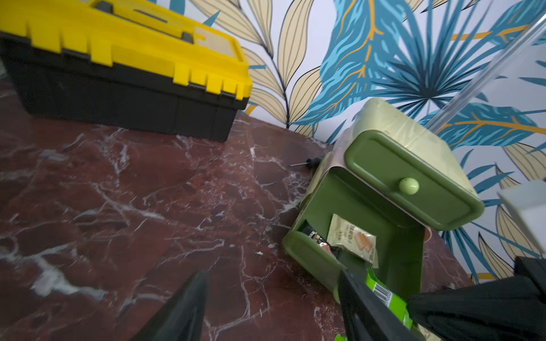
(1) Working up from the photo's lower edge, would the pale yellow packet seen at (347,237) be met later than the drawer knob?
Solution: No
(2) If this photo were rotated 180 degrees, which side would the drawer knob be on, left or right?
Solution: Left
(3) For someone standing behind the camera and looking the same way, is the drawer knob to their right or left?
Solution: Right
